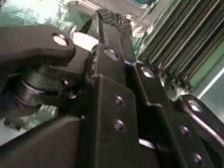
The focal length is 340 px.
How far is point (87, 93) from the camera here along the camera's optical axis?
9.8cm

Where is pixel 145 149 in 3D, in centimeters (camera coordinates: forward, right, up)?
(9.5, 0.9, -1.8)

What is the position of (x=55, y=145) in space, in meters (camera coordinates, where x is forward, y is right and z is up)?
(0.078, -0.013, -0.014)

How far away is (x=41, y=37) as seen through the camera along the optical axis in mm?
107

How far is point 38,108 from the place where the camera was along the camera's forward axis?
0.112m

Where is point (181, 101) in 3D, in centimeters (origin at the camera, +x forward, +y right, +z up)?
(12.3, 2.4, -0.6)

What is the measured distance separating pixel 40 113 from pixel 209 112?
137 mm

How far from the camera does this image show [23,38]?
0.100m

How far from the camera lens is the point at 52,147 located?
0.076m

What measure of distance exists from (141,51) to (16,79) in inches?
4.55

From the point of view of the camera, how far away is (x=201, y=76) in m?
0.226

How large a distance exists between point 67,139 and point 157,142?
28 millimetres

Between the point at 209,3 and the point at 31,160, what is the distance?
0.516 feet

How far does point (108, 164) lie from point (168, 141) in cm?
2.7

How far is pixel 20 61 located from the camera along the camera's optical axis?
9.4 centimetres

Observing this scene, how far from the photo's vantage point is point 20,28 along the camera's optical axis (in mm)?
104

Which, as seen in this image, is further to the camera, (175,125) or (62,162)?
(175,125)

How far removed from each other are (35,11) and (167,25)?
0.078m

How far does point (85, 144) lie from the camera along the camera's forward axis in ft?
0.252
